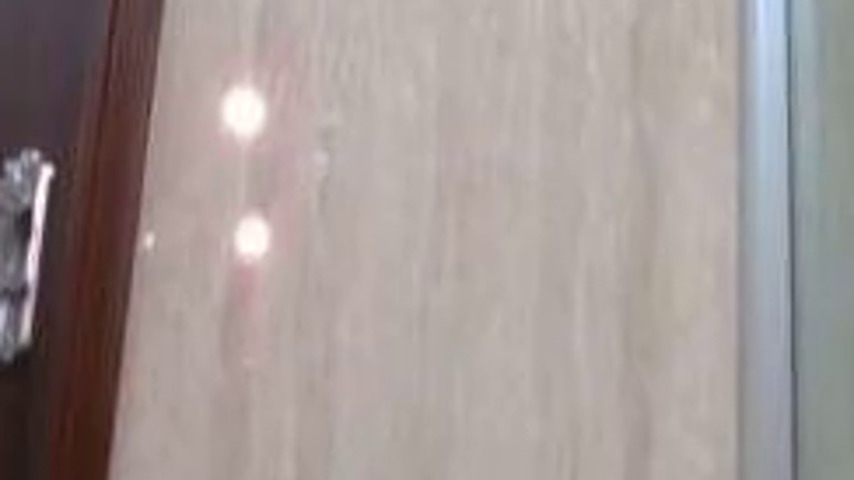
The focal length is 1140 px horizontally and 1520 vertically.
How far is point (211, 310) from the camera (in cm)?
94.8
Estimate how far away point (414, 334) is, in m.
0.948
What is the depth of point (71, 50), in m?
1.100
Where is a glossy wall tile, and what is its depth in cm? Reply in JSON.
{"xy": [432, 345], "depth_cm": 94.6}
